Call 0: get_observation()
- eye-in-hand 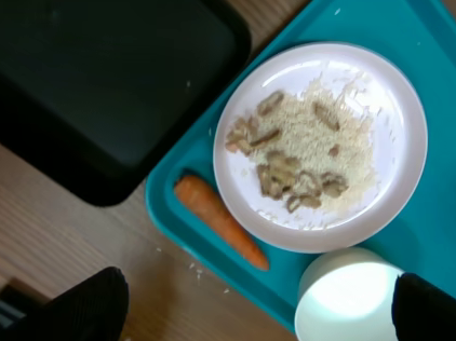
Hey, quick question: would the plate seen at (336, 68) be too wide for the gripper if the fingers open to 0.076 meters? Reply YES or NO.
YES

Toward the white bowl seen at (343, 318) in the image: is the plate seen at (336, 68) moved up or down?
down

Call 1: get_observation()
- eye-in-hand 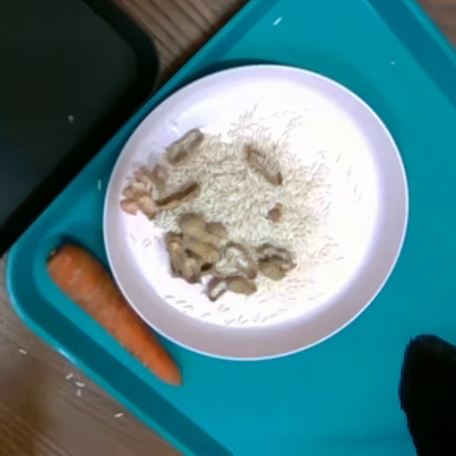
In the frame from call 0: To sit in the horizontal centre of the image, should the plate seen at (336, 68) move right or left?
left

